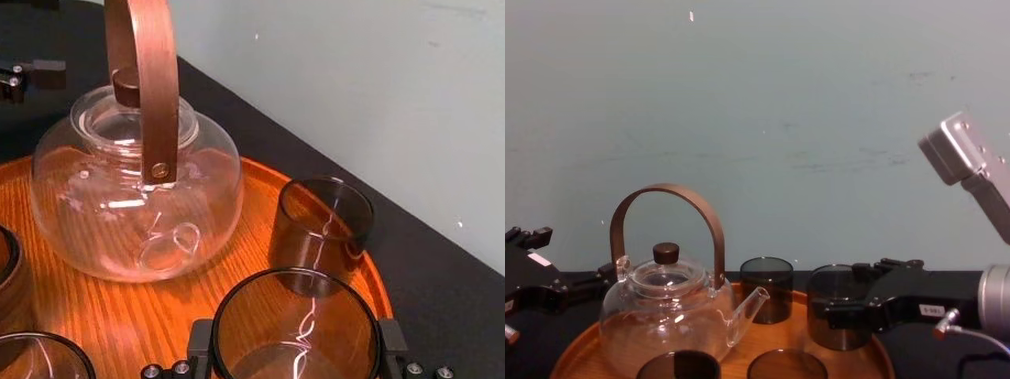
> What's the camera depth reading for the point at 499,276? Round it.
about 0.34 meters
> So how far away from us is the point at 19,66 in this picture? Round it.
about 0.28 meters
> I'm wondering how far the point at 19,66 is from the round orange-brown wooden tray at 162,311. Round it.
about 0.18 meters
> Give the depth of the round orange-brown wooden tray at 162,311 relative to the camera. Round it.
about 0.28 meters
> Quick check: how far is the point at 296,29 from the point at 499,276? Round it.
about 0.31 meters
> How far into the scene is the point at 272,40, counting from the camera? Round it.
about 0.48 meters
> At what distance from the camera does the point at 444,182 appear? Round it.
about 0.37 meters
